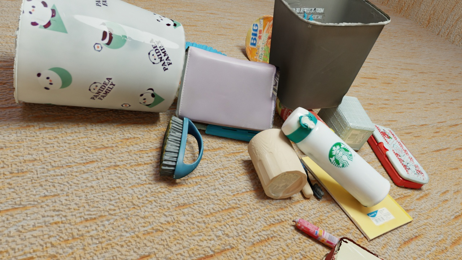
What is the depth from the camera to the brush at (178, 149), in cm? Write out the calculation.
Opposite edges: (188, 118), (175, 179)
Real span across the view ≈ 11.1 cm
Apparent span = √((188 − 175)² + (179 − 118)²) = 62 px
Focal length ≈ 330 px
Depth = focal length × real span ÷ apparent span = 330 × 11.1 ÷ 62 = 59.1 cm
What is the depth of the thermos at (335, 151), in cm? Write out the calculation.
Opposite edges: (289, 115), (382, 200)
Real span across the view ≈ 23.2 cm
Apparent span = √((382 − 289)² + (200 − 115)²) = 126 px
Depth = focal length × real span ÷ apparent span = 330 × 23.2 ÷ 126 = 60.8 cm
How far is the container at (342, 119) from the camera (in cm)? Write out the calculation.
Opposite edges: (321, 108), (360, 148)
Real span across the view ≈ 13.6 cm
Apparent span = √((360 − 321)² + (148 − 108)²) = 56 px
Depth = focal length × real span ÷ apparent span = 330 × 13.6 ÷ 56 = 80.1 cm
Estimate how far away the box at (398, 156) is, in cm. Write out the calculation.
Opposite edges: (374, 124), (422, 185)
Real span across the view ≈ 19.0 cm
Apparent span = √((422 − 374)² + (185 − 124)²) = 78 px
Depth = focal length × real span ÷ apparent span = 330 × 19.0 ÷ 78 = 80.4 cm
